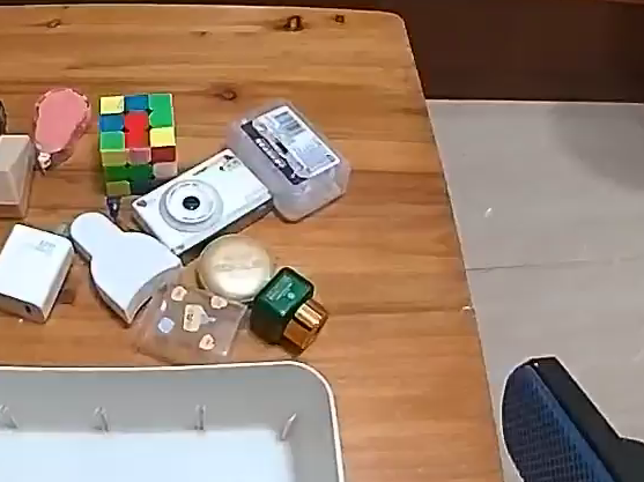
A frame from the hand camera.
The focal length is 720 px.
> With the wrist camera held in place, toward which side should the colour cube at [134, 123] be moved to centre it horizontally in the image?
right
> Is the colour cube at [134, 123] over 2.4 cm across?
yep
